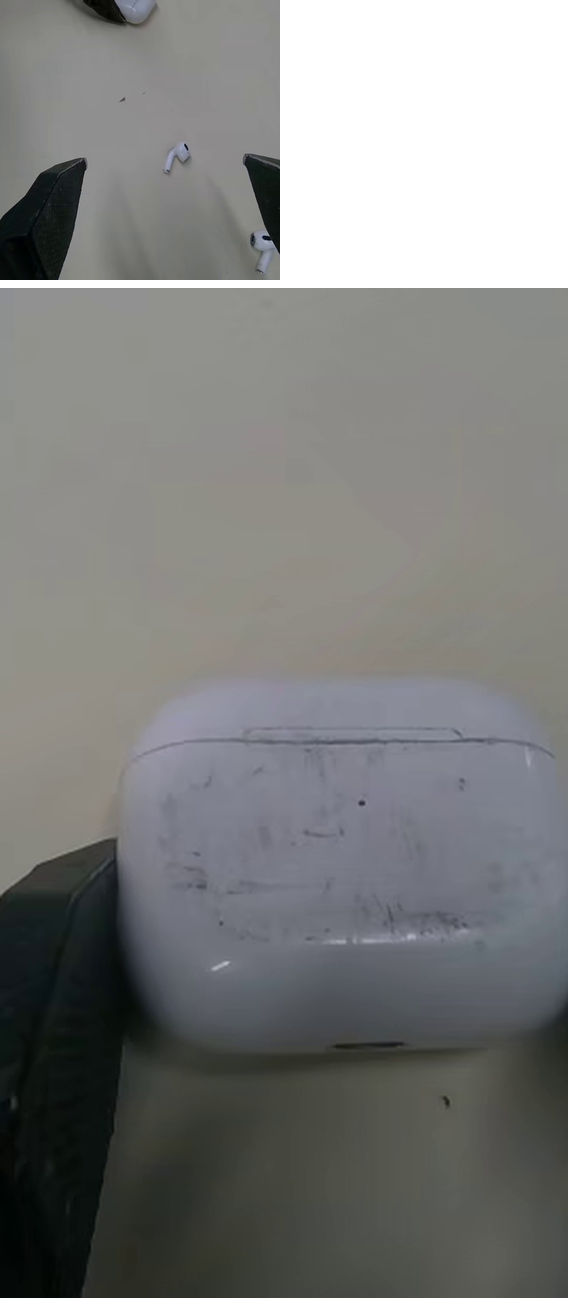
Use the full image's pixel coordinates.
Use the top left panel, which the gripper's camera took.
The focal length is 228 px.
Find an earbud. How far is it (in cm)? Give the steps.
Pixel: (181, 151)
Edge pixels: (163, 168), (187, 147)
Span in pixels = √((187 − 163)² + (168 − 147)²) = 32 px
Physical span ≈ 2.7 cm
Depth = focal length × physical span / span in pixels = 228 × 2.7 / 32 = 19.2 cm
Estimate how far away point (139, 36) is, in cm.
24.6
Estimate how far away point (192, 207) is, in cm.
17.4
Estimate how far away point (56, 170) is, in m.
0.079
